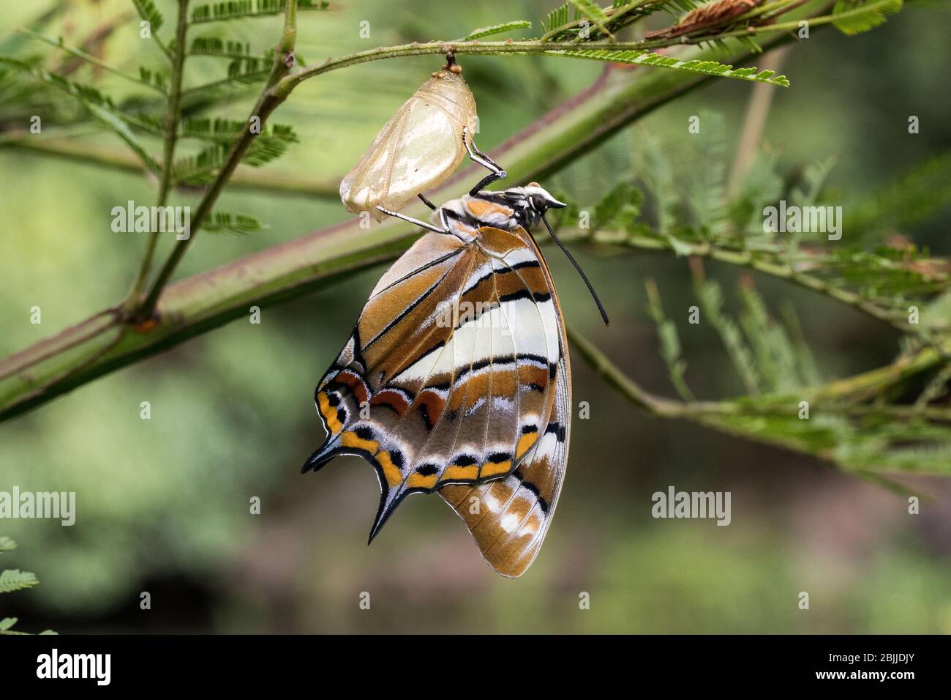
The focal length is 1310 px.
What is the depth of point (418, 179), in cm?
12.4
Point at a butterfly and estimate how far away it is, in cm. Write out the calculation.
Pixel: (461, 374)
Edge pixels: (484, 557), (491, 168)
Size in the image = √((491 − 484)² + (557 − 168)²) = 389 px
Real size ≈ 4.8 cm
Depth = focal length × real size / size in the image = 1310 × 4.8 / 389 = 16.2 cm
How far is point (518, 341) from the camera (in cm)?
16.4
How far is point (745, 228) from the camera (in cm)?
17.9
